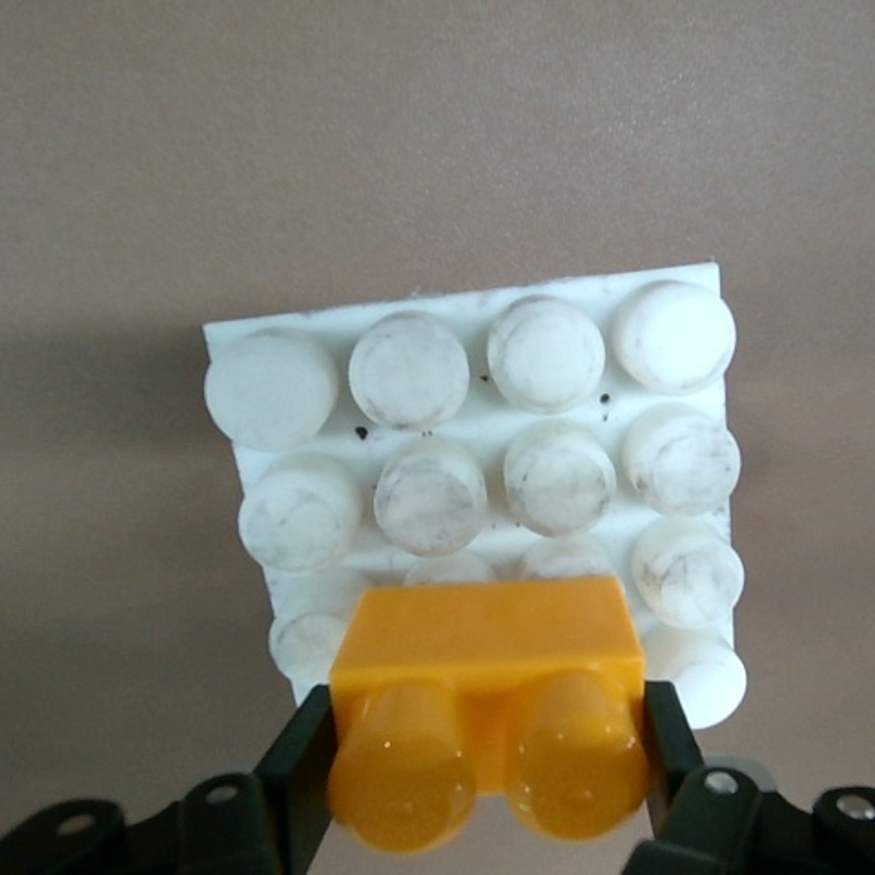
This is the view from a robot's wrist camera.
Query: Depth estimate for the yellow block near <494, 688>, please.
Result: 13.5 cm
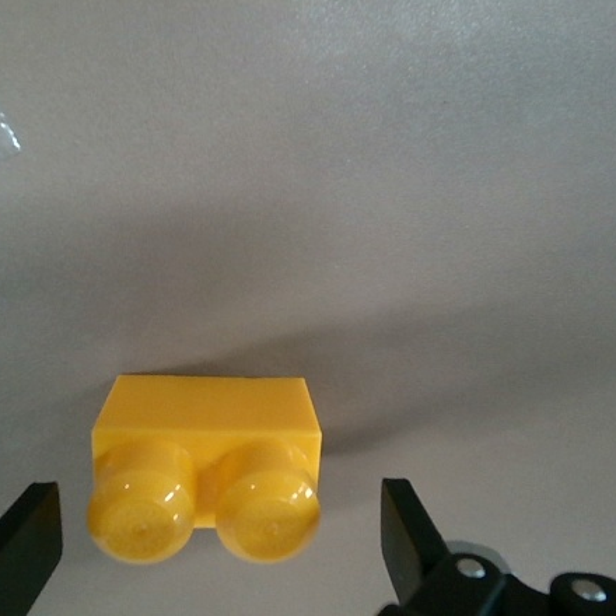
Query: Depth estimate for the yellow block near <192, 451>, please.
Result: 14.7 cm
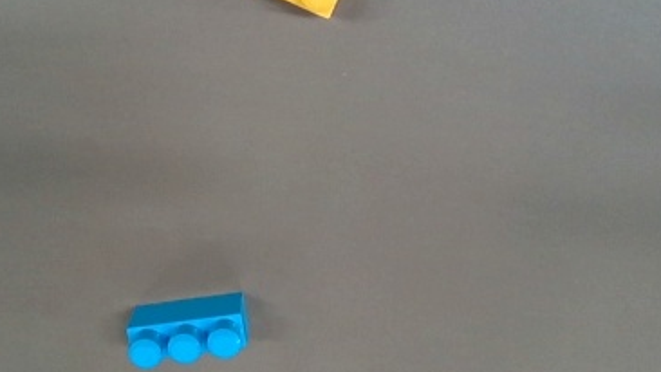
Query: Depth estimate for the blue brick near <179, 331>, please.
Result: 55.5 cm
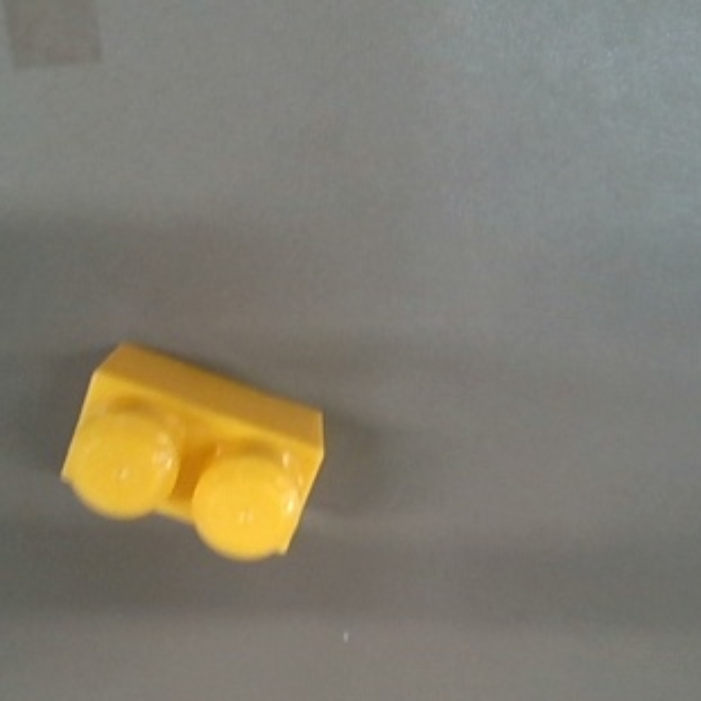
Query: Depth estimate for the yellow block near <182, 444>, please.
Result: 22.1 cm
